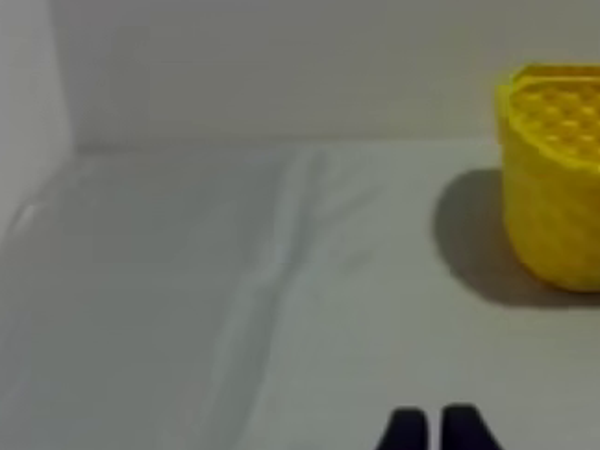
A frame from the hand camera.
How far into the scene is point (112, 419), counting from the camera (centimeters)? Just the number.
41.8
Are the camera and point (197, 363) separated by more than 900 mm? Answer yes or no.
No
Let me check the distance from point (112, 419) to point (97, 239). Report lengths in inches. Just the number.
9.0
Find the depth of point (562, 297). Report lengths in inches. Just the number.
18.1
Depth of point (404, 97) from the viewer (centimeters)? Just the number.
69.4
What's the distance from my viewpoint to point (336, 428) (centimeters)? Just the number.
38.6
